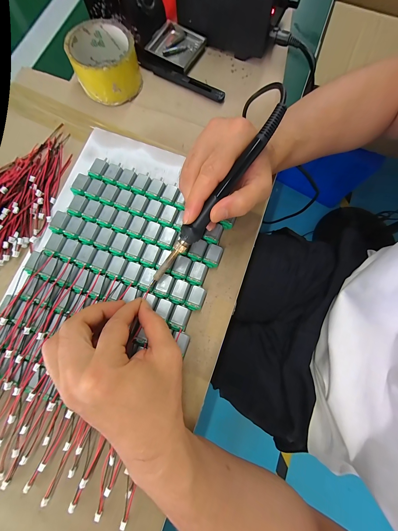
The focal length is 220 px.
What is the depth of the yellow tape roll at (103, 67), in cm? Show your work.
Edges: (87, 20), (125, 103)
Actual size across the view ~ 12.3 cm
Size in pixels = sqrt((125 - 87)**2 + (103 - 20)**2) = 91 px
Distance from the camera = focal length * actual size / size in pixels = 220 * 12.3 / 91 = 29.7 cm
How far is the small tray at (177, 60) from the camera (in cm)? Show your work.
Edges: (156, 31), (198, 58)
Actual size across the view ~ 7.5 cm
Size in pixels = sqrt((198 - 156)**2 + (58 - 31)**2) = 50 px
Distance from the camera = focal length * actual size / size in pixels = 220 * 7.5 / 50 = 33.0 cm
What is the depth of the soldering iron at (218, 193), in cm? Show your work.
Edges: (285, 113), (149, 286)
Actual size across the view ~ 21.3 cm
Size in pixels = sqrt((285 - 149)**2 + (286 - 113)**2) = 220 px
Distance from the camera = focal length * actual size / size in pixels = 220 * 21.3 / 220 = 21.3 cm
